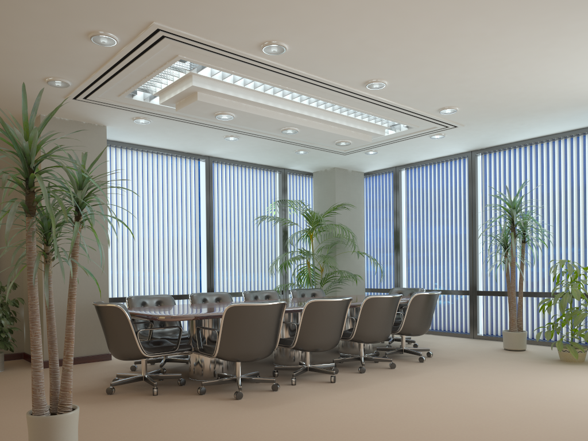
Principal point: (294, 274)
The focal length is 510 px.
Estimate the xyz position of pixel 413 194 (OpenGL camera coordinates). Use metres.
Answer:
(2.17, 1.45, -9.17)

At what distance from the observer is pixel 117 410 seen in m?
4.14

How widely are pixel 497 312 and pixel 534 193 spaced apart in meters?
1.91

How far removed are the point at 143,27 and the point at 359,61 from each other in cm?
190

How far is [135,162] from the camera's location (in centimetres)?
762

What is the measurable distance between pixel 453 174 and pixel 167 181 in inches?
186

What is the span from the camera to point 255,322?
4463 mm

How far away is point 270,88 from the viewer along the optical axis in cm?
532

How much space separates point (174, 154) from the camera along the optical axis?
26.0 ft

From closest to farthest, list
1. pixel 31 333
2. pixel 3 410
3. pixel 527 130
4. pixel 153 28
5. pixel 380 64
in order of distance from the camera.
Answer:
pixel 31 333 → pixel 153 28 → pixel 3 410 → pixel 380 64 → pixel 527 130

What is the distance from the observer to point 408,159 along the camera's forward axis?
8.80 m

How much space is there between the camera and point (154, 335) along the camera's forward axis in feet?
18.8

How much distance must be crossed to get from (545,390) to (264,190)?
19.5ft

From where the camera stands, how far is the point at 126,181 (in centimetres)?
754

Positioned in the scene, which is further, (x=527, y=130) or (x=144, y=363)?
(x=527, y=130)

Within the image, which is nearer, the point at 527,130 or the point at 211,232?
the point at 527,130

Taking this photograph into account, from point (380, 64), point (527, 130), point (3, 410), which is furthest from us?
point (527, 130)

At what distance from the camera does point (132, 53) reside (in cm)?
439

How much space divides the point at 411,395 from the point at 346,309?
1.11m

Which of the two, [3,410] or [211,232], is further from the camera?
[211,232]

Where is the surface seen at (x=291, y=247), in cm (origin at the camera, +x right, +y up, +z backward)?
(-5, 52, -962)

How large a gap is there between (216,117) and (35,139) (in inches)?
131

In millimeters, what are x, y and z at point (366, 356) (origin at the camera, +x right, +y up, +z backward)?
(838, -952, -5885)
